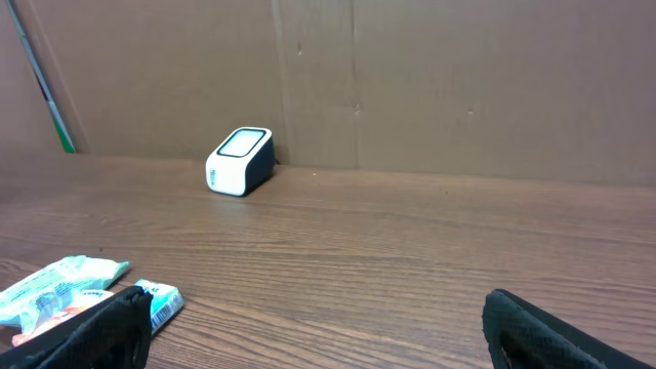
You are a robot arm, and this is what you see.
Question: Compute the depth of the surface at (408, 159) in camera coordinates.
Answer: About 618 mm.

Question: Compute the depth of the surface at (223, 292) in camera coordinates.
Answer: About 367 mm.

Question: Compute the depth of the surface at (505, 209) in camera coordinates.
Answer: About 480 mm.

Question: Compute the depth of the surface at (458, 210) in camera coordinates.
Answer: About 486 mm.

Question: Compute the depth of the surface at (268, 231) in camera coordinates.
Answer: About 474 mm.

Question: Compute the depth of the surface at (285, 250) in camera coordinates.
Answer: About 430 mm.

